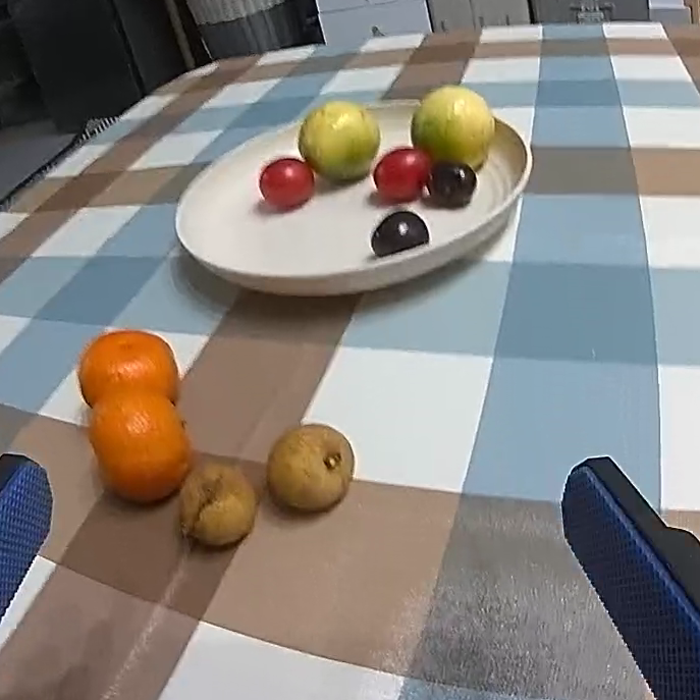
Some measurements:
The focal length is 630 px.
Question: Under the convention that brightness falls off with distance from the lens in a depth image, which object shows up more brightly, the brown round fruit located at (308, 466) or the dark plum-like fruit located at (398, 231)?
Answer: the brown round fruit

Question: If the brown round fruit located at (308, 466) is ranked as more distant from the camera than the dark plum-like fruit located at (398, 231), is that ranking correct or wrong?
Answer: wrong

